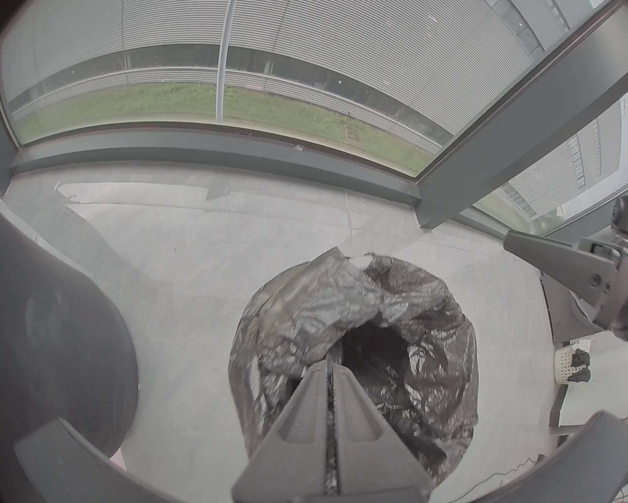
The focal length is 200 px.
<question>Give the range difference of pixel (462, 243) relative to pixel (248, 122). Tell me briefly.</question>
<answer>Pixel (462, 243) is farther by 20.4 cm.</answer>
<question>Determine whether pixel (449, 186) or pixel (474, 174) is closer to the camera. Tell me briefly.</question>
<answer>Closer: pixel (474, 174)</answer>
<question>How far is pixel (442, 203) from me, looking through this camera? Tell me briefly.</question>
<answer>47.4 cm, roughly.</answer>
